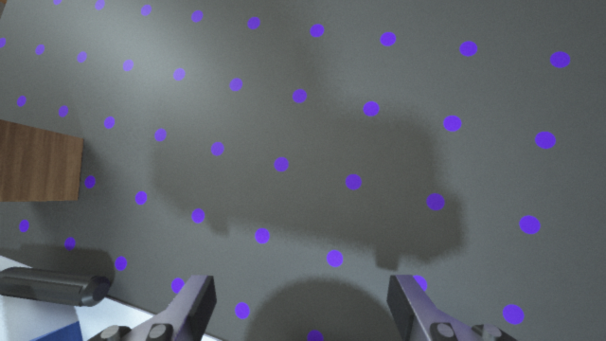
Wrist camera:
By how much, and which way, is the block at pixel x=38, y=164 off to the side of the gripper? Left: 154 mm.
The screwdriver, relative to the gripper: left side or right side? Left.
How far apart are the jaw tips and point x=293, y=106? 96 mm.
